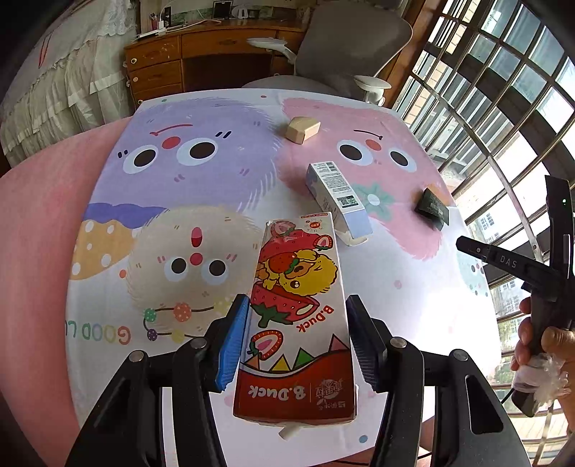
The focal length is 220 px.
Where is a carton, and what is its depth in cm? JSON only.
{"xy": [296, 370], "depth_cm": 8.2}
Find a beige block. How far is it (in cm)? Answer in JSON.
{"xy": [302, 128], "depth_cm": 32.4}
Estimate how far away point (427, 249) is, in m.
0.297
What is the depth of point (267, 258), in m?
0.135
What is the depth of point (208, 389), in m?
0.061
